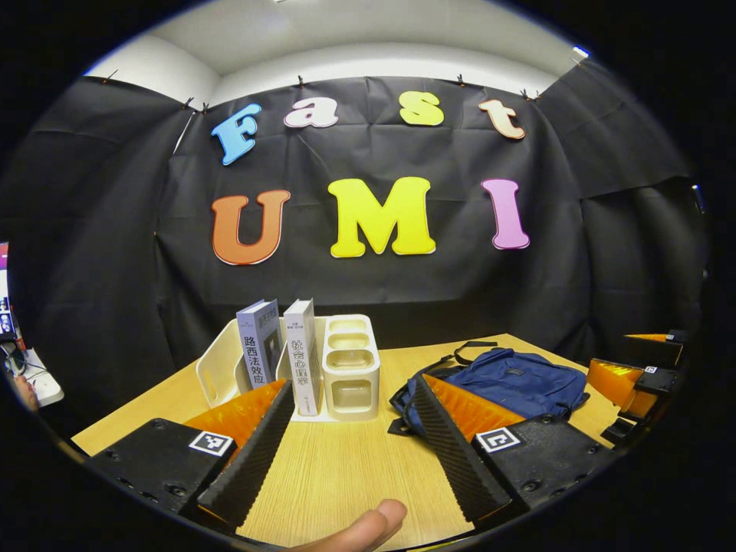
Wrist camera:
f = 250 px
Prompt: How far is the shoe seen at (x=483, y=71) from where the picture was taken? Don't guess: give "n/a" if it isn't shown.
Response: n/a

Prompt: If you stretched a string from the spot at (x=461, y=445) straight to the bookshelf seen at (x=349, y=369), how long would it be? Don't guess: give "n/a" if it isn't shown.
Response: 345 mm

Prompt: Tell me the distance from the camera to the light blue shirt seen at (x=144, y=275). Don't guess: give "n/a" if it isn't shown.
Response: n/a

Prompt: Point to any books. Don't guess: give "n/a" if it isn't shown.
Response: (x=302, y=354)

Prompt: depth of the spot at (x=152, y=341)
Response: 633 mm

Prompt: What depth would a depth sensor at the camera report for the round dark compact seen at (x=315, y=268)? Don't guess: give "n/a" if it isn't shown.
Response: n/a

